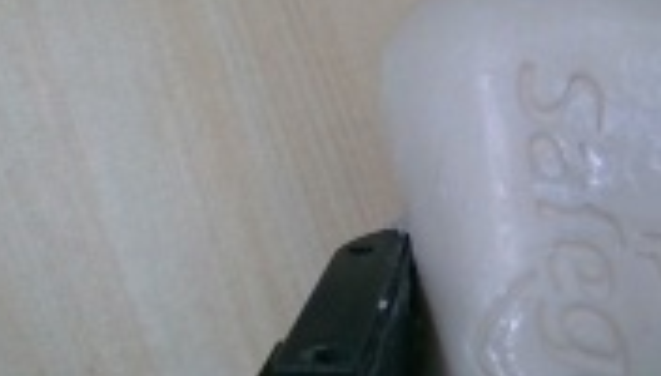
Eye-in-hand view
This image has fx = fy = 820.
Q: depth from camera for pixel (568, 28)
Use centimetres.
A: Approximately 7.0 cm.
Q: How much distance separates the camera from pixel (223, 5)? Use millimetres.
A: Approximately 186 mm.
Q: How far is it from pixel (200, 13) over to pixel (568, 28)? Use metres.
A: Approximately 0.127 m.
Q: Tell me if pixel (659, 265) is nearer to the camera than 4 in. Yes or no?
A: Yes.
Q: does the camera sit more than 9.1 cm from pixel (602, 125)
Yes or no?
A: No.
